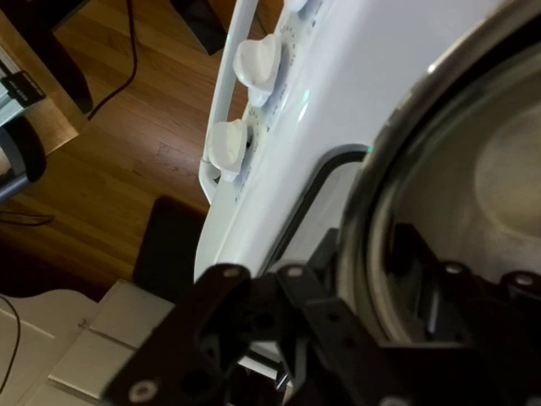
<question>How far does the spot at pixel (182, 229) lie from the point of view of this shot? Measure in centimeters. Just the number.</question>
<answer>160.4</answer>
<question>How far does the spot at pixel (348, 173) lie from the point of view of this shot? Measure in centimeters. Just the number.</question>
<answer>26.1</answer>
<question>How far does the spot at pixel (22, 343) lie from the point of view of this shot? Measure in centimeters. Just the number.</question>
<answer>150.9</answer>
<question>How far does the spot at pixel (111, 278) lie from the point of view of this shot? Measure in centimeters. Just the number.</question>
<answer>188.5</answer>
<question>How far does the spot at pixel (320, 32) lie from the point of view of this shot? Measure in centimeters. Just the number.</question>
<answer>23.7</answer>
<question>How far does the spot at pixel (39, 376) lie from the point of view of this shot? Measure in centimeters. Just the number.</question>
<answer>143.9</answer>
